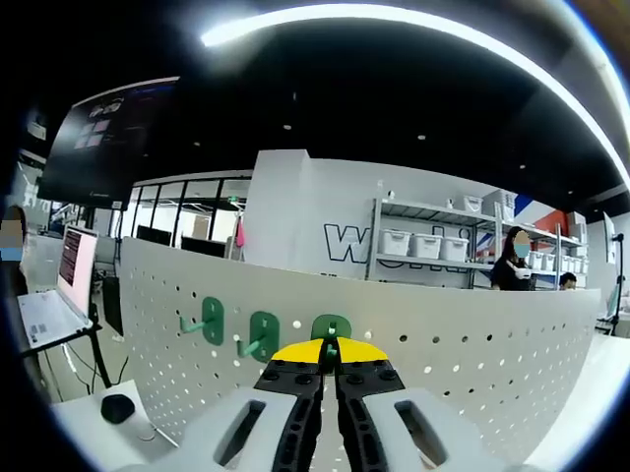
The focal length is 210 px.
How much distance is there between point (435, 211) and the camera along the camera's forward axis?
6.991ft

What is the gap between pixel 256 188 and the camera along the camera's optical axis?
8.973ft

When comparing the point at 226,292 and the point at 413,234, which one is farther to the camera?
the point at 413,234

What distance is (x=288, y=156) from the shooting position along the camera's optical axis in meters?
2.793

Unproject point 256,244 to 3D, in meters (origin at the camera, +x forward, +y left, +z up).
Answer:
(2.600, 0.920, -0.042)

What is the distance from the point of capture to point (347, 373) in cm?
7.3

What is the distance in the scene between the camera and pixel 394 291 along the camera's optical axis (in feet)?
0.436

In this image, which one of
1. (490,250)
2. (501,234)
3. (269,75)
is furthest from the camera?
(490,250)

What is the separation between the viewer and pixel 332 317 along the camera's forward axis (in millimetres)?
124

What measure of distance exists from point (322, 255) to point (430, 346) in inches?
98.34

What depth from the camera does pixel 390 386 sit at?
2.38 inches

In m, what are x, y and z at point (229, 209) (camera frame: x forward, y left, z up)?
(3.396, 1.735, 0.557)

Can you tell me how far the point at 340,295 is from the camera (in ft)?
0.453

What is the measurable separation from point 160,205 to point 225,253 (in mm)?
2965

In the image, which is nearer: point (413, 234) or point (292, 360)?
point (292, 360)

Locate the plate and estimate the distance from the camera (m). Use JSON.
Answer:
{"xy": [472, 334], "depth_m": 0.118}

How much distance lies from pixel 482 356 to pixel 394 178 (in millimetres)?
2803

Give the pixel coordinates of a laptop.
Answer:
(69, 285)

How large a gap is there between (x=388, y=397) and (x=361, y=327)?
0.267ft
